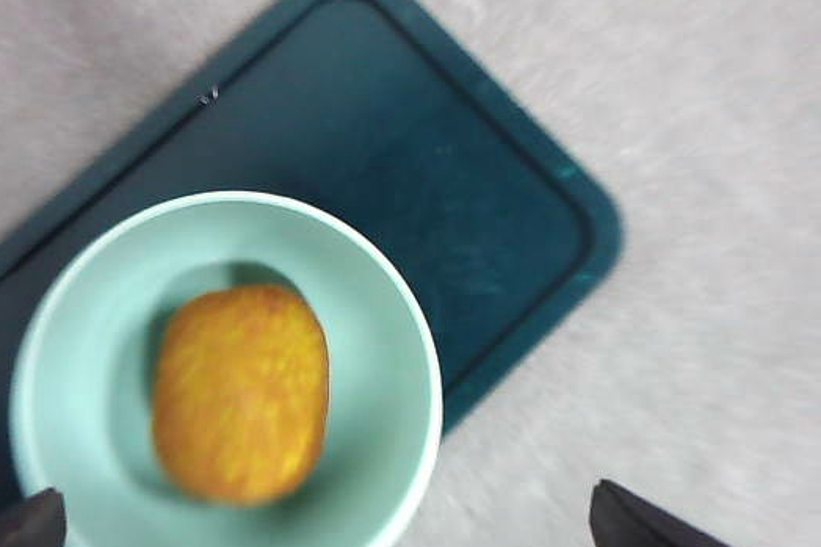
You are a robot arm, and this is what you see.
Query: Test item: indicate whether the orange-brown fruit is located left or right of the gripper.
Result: left
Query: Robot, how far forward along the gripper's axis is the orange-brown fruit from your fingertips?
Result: 9.0 cm
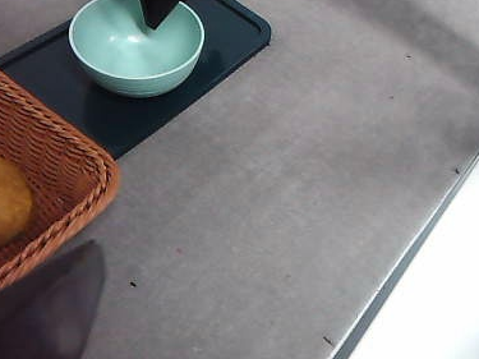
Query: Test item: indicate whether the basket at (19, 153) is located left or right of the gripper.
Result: left
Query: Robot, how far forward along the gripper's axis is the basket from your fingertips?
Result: 33.9 cm
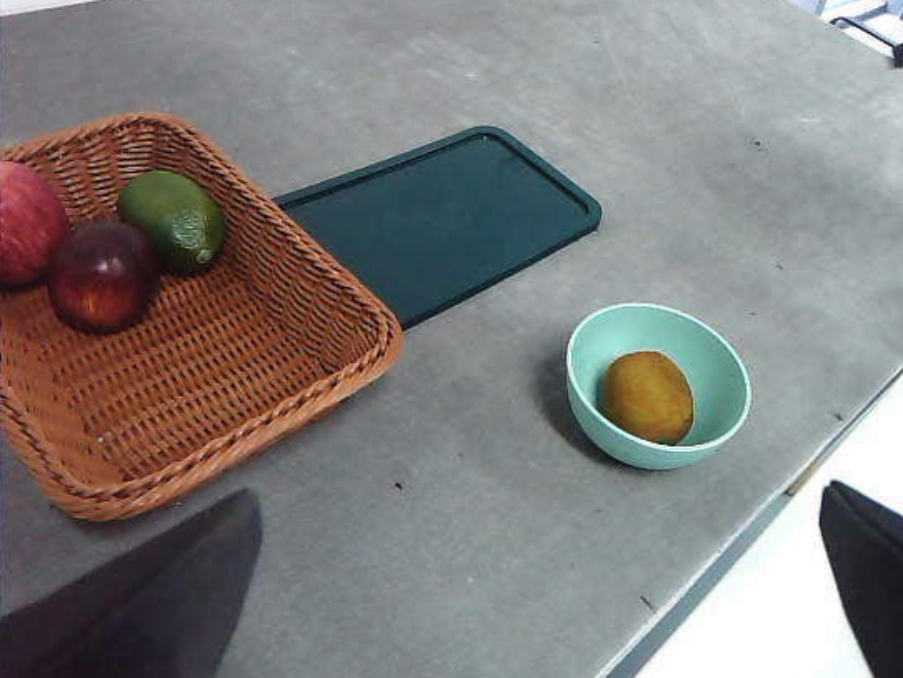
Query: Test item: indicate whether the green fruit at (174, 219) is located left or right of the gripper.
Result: left
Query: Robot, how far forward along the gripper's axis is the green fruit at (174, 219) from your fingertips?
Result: 37.1 cm
